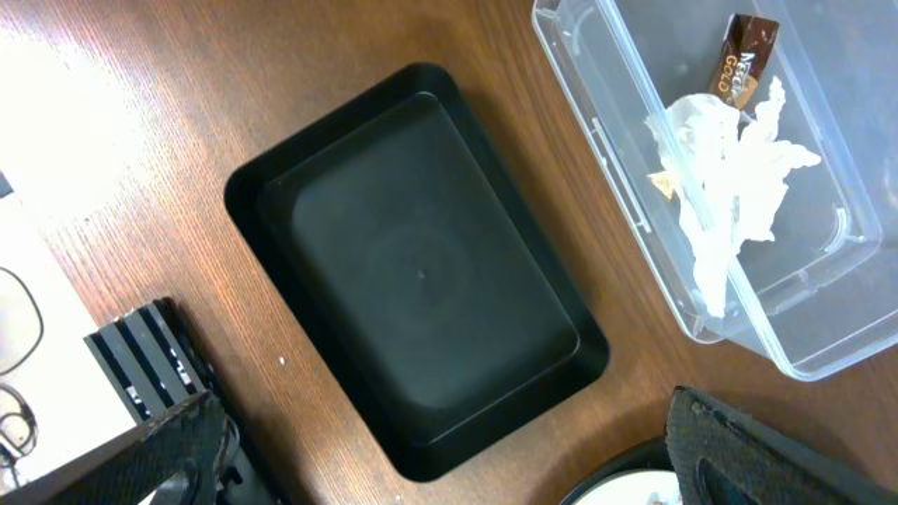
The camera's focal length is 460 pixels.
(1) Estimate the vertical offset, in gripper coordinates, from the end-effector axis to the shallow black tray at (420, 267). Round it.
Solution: Shift 10cm down.
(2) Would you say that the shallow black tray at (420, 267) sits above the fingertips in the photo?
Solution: Yes.
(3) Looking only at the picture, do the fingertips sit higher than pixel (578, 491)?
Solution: Yes.
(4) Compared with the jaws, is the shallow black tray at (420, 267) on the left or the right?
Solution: I'm going with left.
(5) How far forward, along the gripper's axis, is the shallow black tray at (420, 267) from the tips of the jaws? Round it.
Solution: 26cm from the fingertips.
